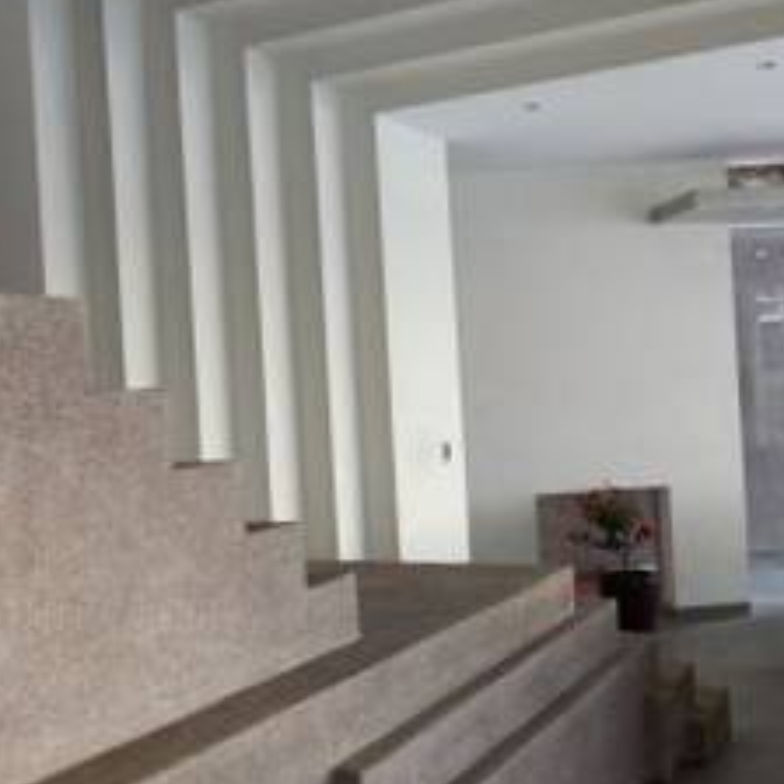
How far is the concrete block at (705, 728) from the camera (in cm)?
487.5
